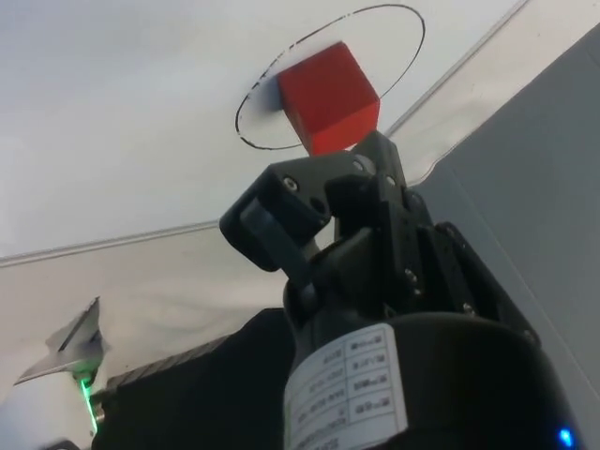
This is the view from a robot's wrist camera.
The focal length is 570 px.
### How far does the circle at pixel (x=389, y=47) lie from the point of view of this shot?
41.1 centimeters.

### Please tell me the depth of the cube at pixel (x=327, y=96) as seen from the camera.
36.3 centimeters.

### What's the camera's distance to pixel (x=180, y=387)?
118.8 centimeters.

